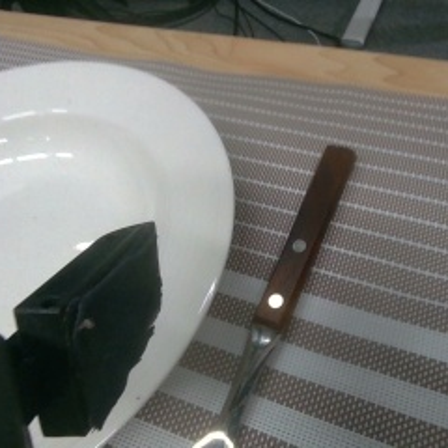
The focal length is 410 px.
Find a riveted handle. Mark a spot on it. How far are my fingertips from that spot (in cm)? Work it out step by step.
Where the fingertips would meet: pixel (315, 255), depth ≈ 11.2 cm
Riveted handle: pixel (335, 168), depth ≈ 19.8 cm
Ahead = object depth − fingertip depth = 19.8 − 11.2 = 8.6 cm
Right of the fingertips ≈ 1.7 cm
Down from the fingertips ≈ -3.6 cm
Straight-line distance = √(ahead² + right² + down²) = √(8.6² + 1.7² + (-3.6)²) = 9.5 cm
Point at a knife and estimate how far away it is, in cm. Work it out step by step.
Location: (271, 320)
Edge pixels: (263, 294), (294, 308)
Span in the image = √((294 − 263)² + (308 − 294)²) = 34 px
Real span ≈ 1.4 cm
Distance = focal length × real span ÷ span in the image = 410 × 1.4 ÷ 34 = 16.9 cm
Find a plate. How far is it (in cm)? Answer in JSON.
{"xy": [55, 154], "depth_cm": 21.2}
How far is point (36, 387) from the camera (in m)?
0.064
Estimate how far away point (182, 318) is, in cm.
13.7
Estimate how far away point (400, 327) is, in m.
0.162
